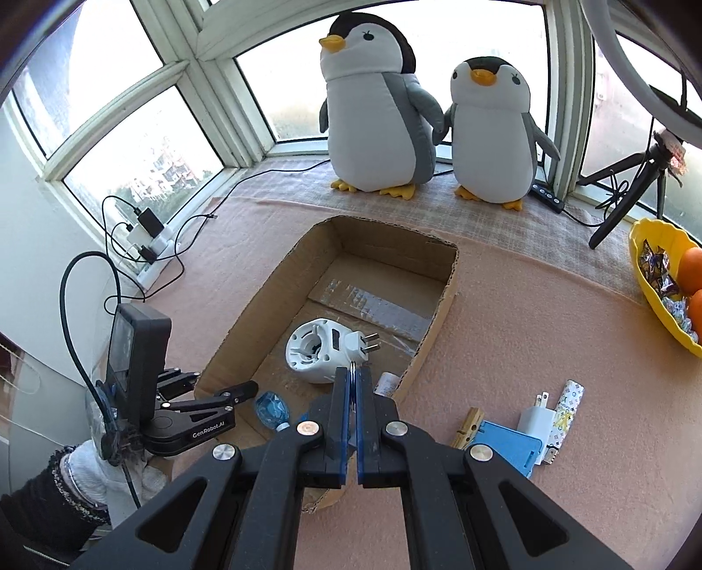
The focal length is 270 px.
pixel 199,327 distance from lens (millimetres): 365
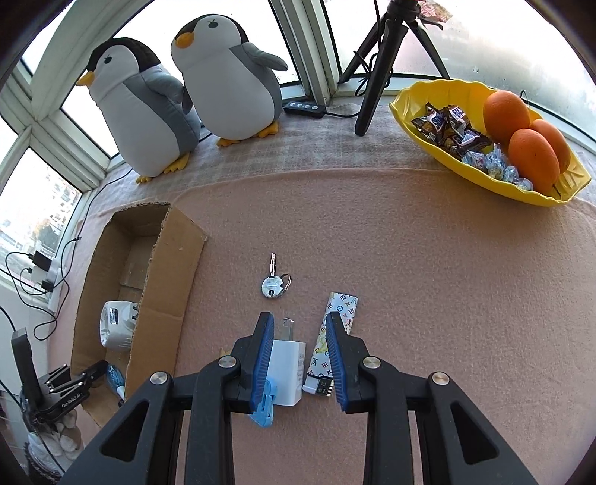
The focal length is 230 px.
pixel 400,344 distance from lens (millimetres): 158
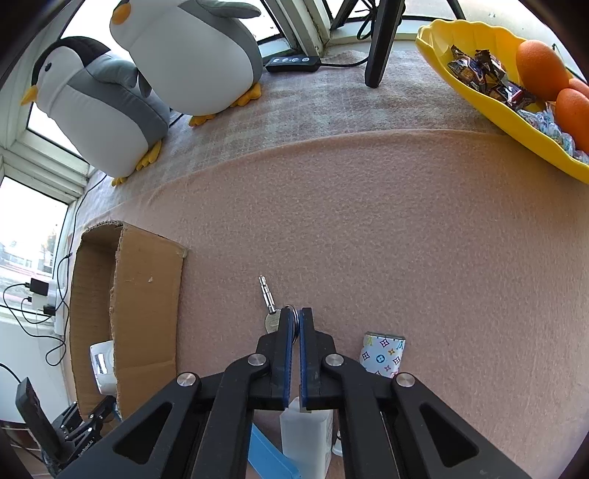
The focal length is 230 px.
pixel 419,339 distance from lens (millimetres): 107
